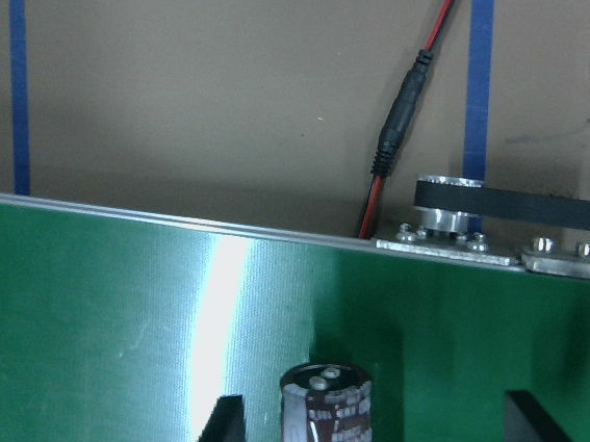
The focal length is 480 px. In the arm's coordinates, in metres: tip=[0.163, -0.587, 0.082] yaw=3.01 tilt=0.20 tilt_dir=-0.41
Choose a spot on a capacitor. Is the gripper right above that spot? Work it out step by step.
Capacitor: at (327, 430)
Spot straight below the gripper: (371, 407)
Error right in the image ≈ -0.011 m
Error up in the image ≈ 0.000 m
Image right, in the arm's axes = (cos(yaw), sin(yaw)) = (cos(3.01), sin(3.01)) = (-0.991, 0.131)
Image up, in the arm's axes = (-sin(yaw), cos(yaw)) = (-0.131, -0.991)
Move = error right * image right + error up * image up = -0.011 * (-0.991, 0.131) + 0.000 * (-0.131, -0.991) = (0.011, -0.001) m
New position = tip + move = (0.163, -0.587) + (0.011, -0.001) = (0.174, -0.588) m
Distance to move = sqrt(0.011^2 + (-0.001)^2) = 0.011 m
Lined up (within 0.02 m)? 0.011 < 0.02, so yes
